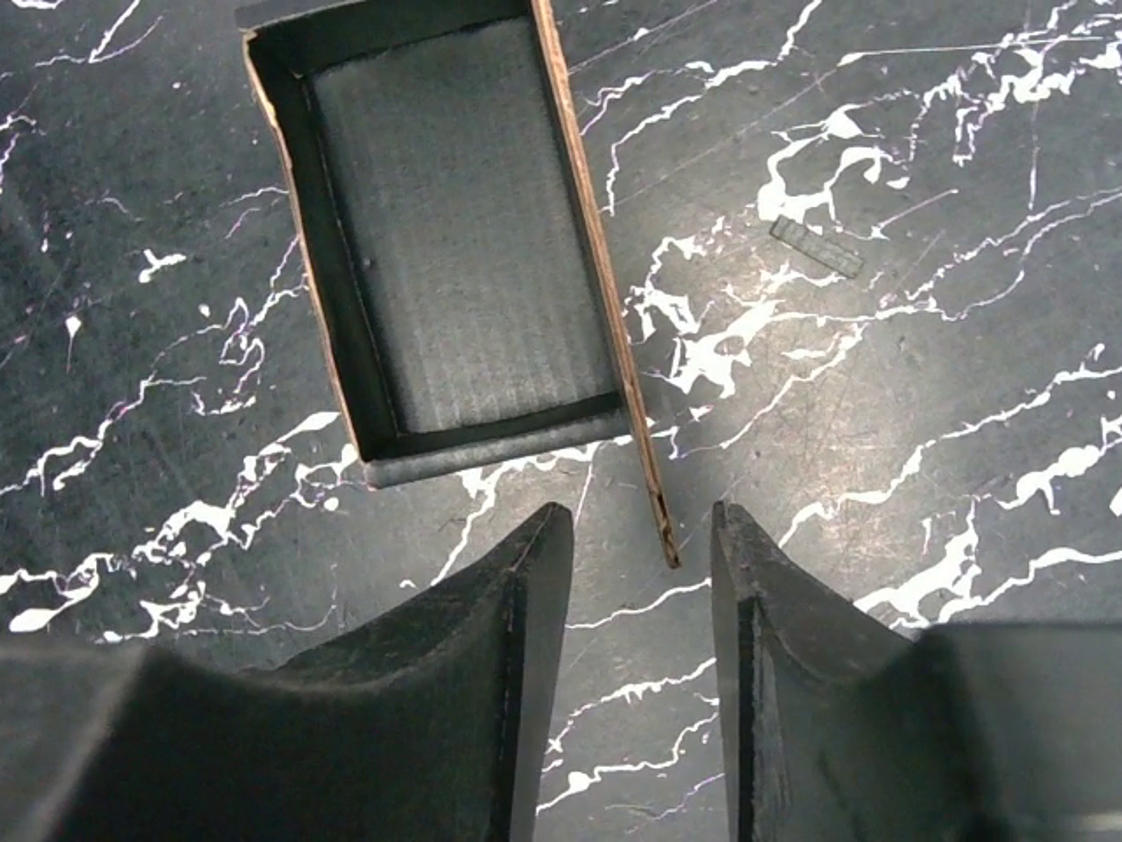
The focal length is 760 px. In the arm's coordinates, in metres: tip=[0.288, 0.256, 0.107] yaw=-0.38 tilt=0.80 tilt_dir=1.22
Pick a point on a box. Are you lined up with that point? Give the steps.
Box: pixel (414, 88)
Spot straight below the gripper: (655, 462)
Offset right in the image ≈ -0.073 m
Offset up in the image ≈ 0.114 m
Image right, in the arm's axes = (cos(yaw), sin(yaw)) = (cos(-0.38), sin(-0.38)) = (0.929, -0.371)
Image up, in the arm's axes = (-sin(yaw), cos(yaw)) = (0.371, 0.929)
Move = offset right × image right + offset up × image up = -0.073 × (0.929, -0.371) + 0.114 × (0.371, 0.929) = (-0.026, 0.133) m
New position = tip + move = (0.288, 0.256) + (-0.026, 0.133) = (0.262, 0.389) m
Length of the move = √((-0.026)² + 0.133²) = 0.136 m
Lined up (within 0.02 m)? 0.136 ≥ 0.02, so no
